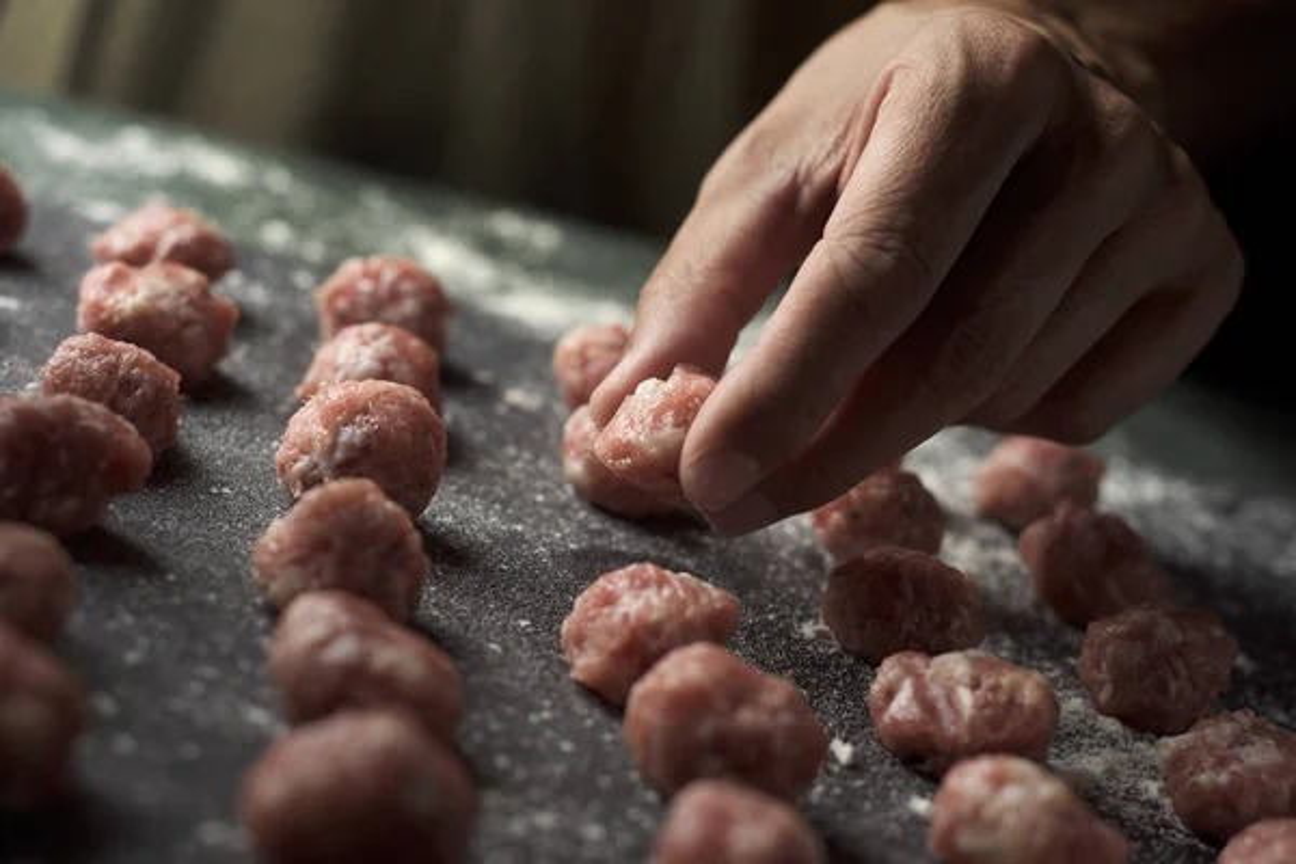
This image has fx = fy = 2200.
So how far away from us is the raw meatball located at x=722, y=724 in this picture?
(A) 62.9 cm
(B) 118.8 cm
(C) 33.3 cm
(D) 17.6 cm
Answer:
C
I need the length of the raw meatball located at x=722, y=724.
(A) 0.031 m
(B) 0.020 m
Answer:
A
